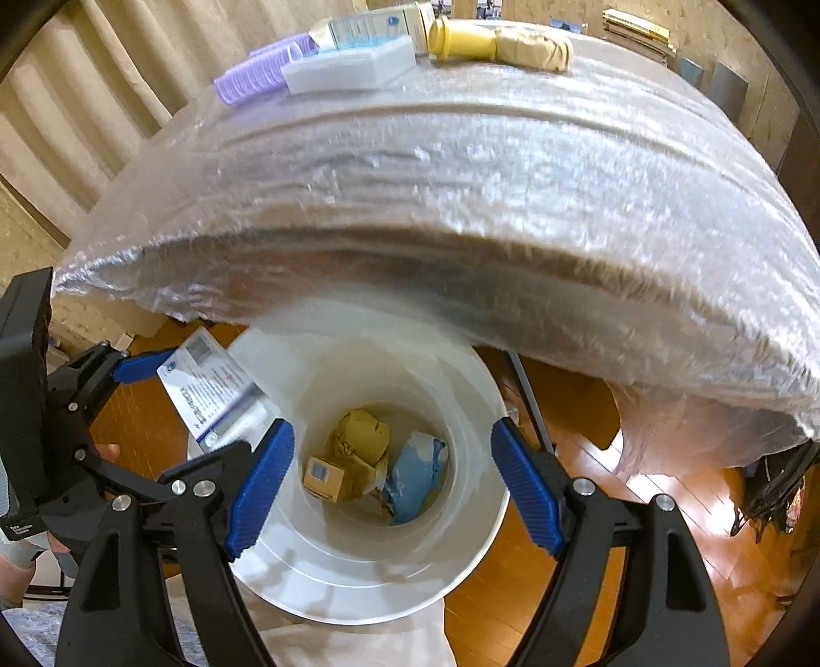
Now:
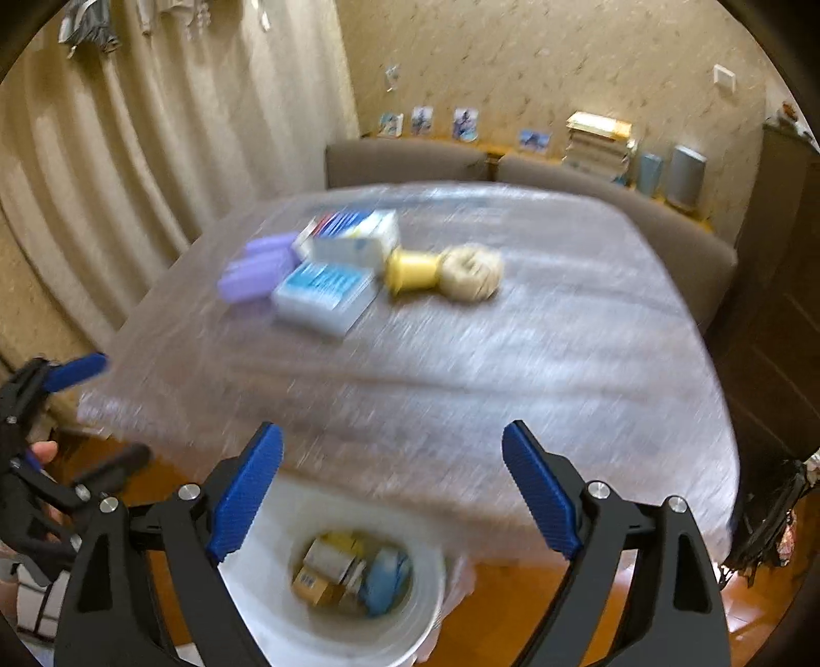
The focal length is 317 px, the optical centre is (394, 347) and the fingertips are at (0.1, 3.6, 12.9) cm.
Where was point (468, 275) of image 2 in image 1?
[534, 41]
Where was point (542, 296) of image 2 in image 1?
[617, 83]
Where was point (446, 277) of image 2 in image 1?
[506, 43]
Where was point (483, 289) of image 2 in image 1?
[552, 59]
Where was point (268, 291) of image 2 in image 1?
[276, 80]
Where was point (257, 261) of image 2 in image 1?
[262, 57]
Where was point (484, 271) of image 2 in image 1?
[552, 43]
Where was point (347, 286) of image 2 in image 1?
[379, 43]
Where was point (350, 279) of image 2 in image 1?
[383, 41]
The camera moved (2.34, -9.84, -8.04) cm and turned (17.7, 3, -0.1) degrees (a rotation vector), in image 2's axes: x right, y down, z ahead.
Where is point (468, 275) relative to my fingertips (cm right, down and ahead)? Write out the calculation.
Same point in image 1: (534, 41)
Lens distortion: too large to triangulate
Estimated depth ≈ 26.6 cm
Right of the camera ≈ 6.5 cm
Down from the camera ≈ -6.3 cm
From the fingertips = (right, down, depth) − fingertips = (6.5, -6.3, 26.6) − (0.1, 3.6, 12.9) = (6.4, -9.9, 13.7) cm
Is that point where the fingertips would close? no
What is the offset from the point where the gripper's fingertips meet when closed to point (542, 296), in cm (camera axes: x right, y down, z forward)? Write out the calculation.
Same point in image 1: (617, 83)
Lens distortion: too large to triangulate
Estimated depth ≈ 26.5 cm
Right of the camera ≈ 13.6 cm
Down from the camera ≈ -4.7 cm
From the fingertips = (right, down, depth) − fingertips = (13.6, -4.7, 26.5) − (0.1, 3.6, 12.9) = (13.5, -8.3, 13.6) cm
Is that point where the fingertips would close? no
